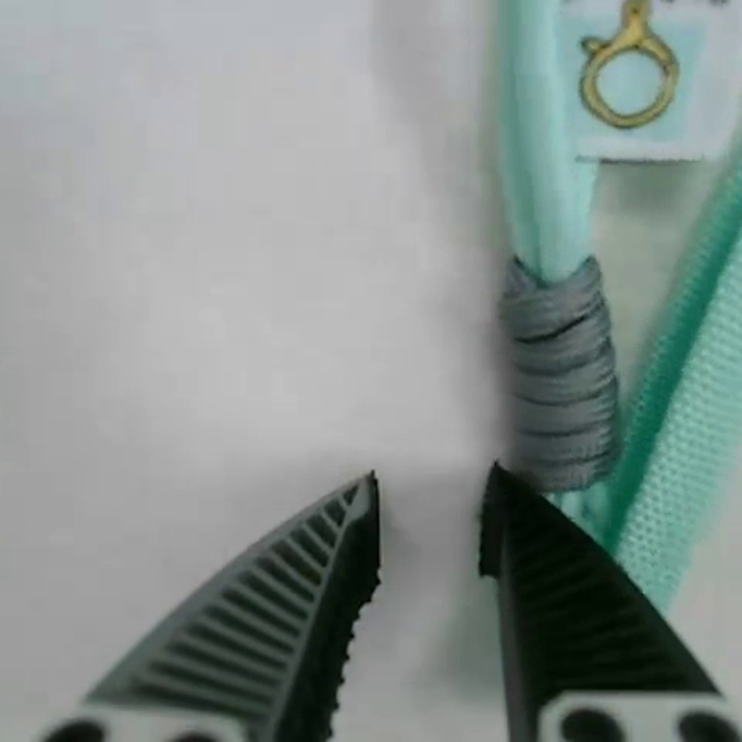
the grey wrap aperture needed: 0.020 metres
length estimate for the grey wrap: 0.040 metres
the gold clasp depth from viewpoint: 0.115 metres
